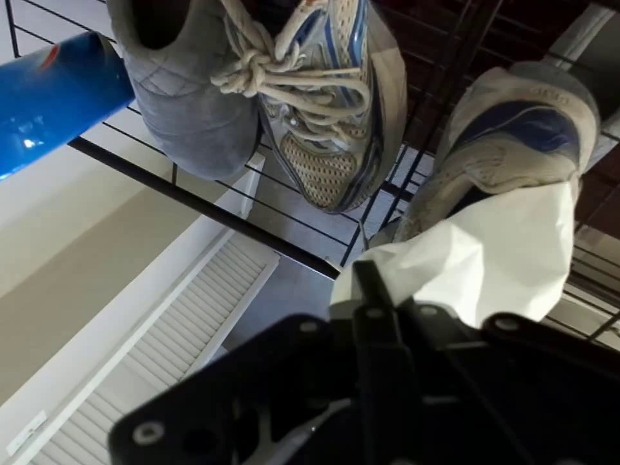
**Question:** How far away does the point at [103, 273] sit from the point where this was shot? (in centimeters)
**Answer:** About 120.3 cm.

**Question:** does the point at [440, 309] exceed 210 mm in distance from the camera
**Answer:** No

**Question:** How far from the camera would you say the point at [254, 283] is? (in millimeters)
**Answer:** Roughly 1856 mm.

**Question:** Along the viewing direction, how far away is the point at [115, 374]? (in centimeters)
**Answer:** About 144.7 cm.

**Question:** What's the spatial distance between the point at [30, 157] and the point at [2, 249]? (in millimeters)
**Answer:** Around 798 mm, point to point.

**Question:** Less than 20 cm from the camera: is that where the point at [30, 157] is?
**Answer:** No

